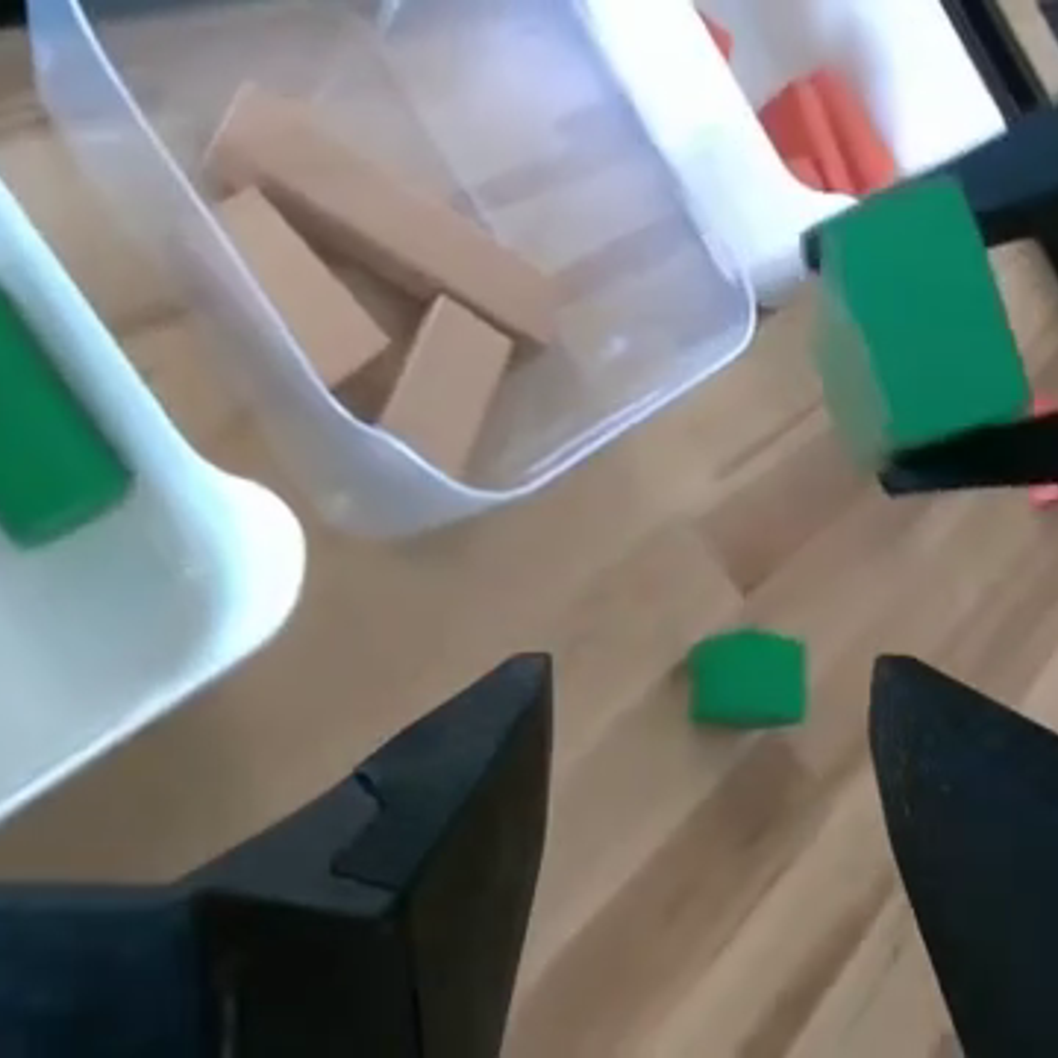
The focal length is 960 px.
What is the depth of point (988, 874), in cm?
8.0
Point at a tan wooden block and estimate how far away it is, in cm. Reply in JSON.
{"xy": [351, 204], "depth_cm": 30.3}
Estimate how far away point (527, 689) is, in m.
0.094
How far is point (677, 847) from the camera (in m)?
0.331
